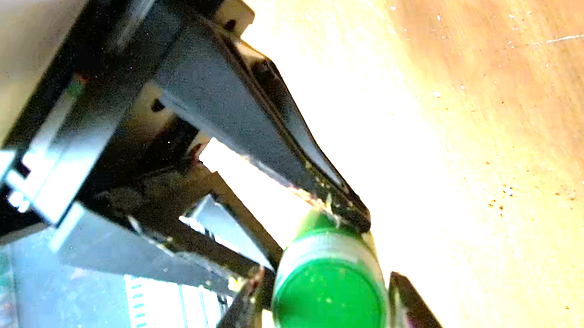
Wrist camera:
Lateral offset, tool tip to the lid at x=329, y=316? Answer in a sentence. The TCP must translate sideways to align with the lid at x=329, y=316, by 0.003 metres to the right.
